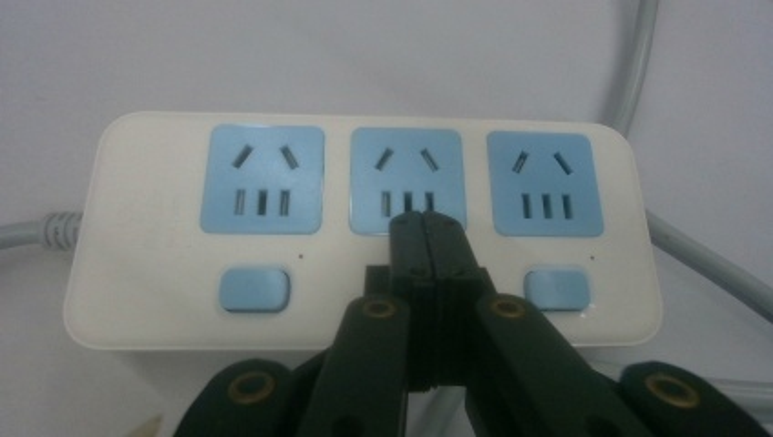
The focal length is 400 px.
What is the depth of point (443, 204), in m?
0.12
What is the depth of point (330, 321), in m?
0.10
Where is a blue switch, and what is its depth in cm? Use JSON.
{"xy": [254, 290], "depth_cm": 10.5}
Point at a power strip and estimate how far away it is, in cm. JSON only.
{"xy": [144, 226], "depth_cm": 11.0}
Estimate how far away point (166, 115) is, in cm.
12.0
